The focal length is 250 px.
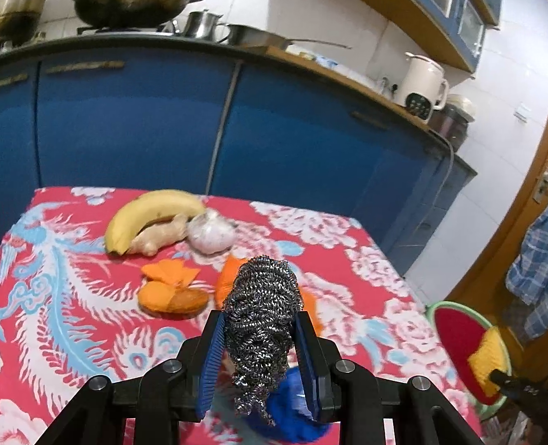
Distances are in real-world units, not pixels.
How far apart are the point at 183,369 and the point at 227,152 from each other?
1.608 ft

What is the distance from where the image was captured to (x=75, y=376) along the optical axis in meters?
0.117

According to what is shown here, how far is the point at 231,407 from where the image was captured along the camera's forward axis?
0.146m

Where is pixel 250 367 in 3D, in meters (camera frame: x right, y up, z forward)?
(-0.010, -0.060, 0.094)

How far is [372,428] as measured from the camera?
45 mm

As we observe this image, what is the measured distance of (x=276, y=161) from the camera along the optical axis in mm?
575

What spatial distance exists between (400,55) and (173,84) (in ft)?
4.168

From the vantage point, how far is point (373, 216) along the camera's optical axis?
2.821ft

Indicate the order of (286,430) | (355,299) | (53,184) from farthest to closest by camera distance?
(53,184)
(355,299)
(286,430)

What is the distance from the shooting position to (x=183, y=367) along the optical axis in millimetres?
71

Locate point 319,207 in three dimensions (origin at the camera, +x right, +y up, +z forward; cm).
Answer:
(12.9, 4.5, 72.2)

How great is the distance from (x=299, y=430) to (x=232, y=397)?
0.057 meters

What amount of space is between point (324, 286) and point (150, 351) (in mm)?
208

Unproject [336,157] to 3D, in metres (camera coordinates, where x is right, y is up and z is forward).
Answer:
(0.163, 0.171, 0.638)

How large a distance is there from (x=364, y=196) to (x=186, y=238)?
63.5cm

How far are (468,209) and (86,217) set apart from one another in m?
1.483

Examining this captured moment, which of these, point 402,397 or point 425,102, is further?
point 425,102

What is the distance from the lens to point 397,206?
2.920 feet

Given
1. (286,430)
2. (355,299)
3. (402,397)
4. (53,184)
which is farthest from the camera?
(53,184)

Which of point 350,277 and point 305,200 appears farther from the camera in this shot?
point 305,200

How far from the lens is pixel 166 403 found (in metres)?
0.053

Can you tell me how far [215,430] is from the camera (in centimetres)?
12.7

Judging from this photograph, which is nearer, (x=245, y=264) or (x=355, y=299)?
(x=245, y=264)
